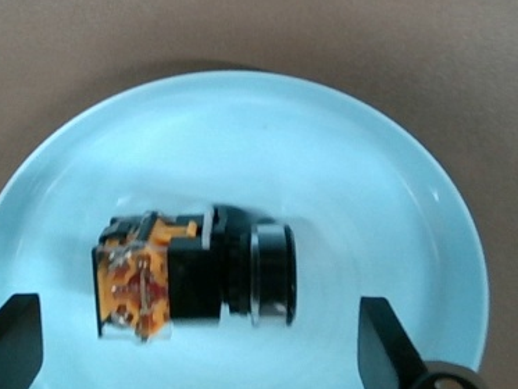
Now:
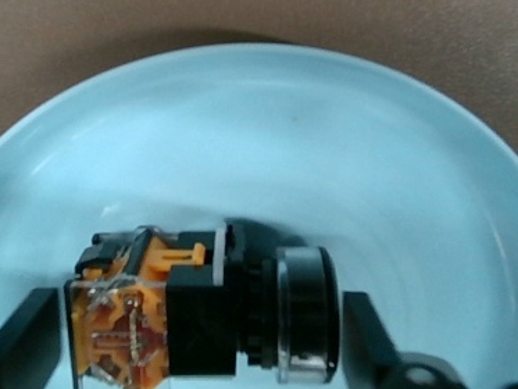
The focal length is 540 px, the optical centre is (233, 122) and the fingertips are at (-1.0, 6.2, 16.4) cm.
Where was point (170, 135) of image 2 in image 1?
[170, 140]
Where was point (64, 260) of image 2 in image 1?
[90, 234]
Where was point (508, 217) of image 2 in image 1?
[432, 203]
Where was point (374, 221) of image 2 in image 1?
[328, 206]
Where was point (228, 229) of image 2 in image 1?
[214, 212]
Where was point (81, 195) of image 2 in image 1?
[102, 186]
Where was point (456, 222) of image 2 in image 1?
[391, 207]
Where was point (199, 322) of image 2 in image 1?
[192, 278]
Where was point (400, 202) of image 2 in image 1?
[348, 191]
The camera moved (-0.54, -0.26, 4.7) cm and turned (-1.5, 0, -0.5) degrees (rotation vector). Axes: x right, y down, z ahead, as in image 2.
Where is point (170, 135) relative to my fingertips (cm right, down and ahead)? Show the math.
In image 1: (170, 140)
Lens distortion: small
Without the rotation = (170, 140) rotated by (1.5, 0, 0.5) degrees = (170, 125)
Disparity in y = 125 - 135 = -10 px
Pixels from centre = 125 - 122 = 3 px
Depth = (focal length * move down - pixels from centre * move ahead) / disparity = (540 * (-0.26) - 3 * 4.7) / (-10) = (-140.4 - 14.1) / (-10) = -154.5 / (-10) = 15.4 cm
Right of the camera = (x - centre x) * depth / focal length = (170 - 233) * 15.4 / 540 = -1.8 cm
Down from the camera = (y - centre y) * depth / focal length = (135 - 122) * 15.4 / 540 = 0.4 cm
From the fingertips = (right, down, depth) - fingertips = (-1.8, 0.4, 15.4) - (-1.0, 6.2, 16.4) = (-0.8, -5.8, -1.0) cm
If I closed now, would that point be between the fingertips? no
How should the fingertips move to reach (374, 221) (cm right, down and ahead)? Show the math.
In image 1: (328, 206)
Lens distortion: small
Without the rotation = (328, 206) rotated by (1.5, 0, 0.5) degrees = (327, 192)
Disparity in x = 327 - 374 = -47 px
Pixels from centre = 327 - 233 = 94 px
Depth = (focal length * move right - pixels from centre * move ahead) / disparity = (540 * (-0.54) - 94 * 4.7) / (-47) = (-291.6 - 441.8) / (-47) = -733.4 / (-47) = 15.6 cm
Right of the camera = (x - centre x) * depth / focal length = (374 - 233) * 15.6 / 540 = 4.1 cm
Down from the camera = (y - centre y) * depth / focal length = (221 - 122) * 15.6 / 540 = 2.9 cm
From the fingertips = (right, down, depth) - fingertips = (4.1, 2.9, 15.6) - (-1.0, 6.2, 16.4) = (5.1, -3.3, -0.8) cm
If I closed now, would that point be between the fingertips? no
